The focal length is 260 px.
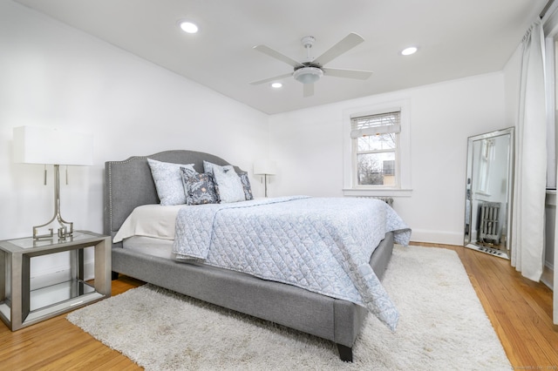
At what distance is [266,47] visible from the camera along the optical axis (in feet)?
6.82

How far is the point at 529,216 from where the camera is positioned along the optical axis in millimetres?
2244

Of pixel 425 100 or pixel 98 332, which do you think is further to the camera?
pixel 425 100

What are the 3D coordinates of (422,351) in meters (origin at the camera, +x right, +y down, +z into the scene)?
(0.77, 0.89, 1.37)

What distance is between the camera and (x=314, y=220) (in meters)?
1.47

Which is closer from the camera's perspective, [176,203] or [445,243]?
[176,203]

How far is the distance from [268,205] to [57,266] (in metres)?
1.98

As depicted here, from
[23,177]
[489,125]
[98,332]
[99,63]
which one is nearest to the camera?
[98,332]

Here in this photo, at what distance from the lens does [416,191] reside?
3990mm

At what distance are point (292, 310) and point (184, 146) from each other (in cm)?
279

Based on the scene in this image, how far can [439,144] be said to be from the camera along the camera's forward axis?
3826mm

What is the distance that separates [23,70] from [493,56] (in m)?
4.78

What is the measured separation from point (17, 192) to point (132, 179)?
0.85 meters

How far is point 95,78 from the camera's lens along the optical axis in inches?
102

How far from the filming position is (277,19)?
226 cm

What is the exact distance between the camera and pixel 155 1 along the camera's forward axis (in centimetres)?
205

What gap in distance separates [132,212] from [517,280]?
143 inches

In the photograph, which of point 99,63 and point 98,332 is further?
point 99,63

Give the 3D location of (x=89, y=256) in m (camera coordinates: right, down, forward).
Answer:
(-1.87, 0.70, 2.52)

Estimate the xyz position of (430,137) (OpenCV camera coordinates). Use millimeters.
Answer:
(2301, -736, 3887)

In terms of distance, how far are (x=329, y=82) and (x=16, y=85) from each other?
337cm

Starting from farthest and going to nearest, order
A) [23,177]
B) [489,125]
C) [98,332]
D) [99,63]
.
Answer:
[489,125], [99,63], [23,177], [98,332]

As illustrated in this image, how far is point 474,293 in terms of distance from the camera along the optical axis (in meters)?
2.04
